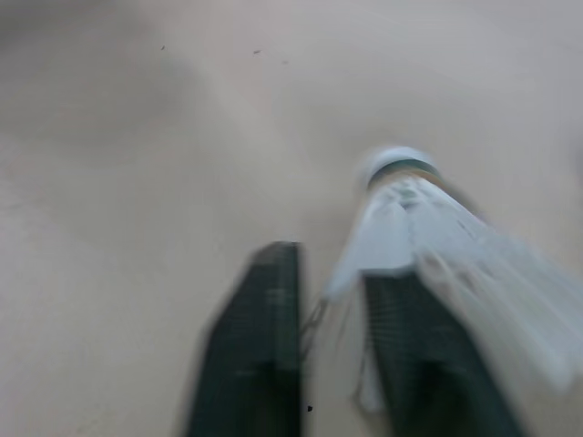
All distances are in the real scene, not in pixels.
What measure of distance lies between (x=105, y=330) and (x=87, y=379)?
1.3 centimetres

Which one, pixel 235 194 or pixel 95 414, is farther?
pixel 235 194

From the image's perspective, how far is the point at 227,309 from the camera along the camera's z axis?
0.216 ft

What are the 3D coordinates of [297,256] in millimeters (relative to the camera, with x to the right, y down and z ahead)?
(1, 9, 85)

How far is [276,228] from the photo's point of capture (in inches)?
4.67

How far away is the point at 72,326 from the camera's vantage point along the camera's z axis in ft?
0.35

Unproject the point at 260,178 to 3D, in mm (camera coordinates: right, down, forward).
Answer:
(-12, -15, 131)

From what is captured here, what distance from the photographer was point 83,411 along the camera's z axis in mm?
92

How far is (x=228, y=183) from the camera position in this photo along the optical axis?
0.13 meters

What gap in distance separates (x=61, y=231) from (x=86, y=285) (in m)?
0.03

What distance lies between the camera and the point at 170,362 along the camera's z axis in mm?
97

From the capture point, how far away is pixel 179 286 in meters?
0.11

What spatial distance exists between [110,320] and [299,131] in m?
0.09

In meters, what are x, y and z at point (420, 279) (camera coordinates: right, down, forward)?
(0.027, 0.013, 0.076)

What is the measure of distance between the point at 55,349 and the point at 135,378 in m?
0.03

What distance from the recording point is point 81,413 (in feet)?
0.30

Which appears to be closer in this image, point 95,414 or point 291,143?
point 95,414

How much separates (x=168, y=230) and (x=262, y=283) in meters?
0.06

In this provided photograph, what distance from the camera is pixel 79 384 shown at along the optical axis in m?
0.10
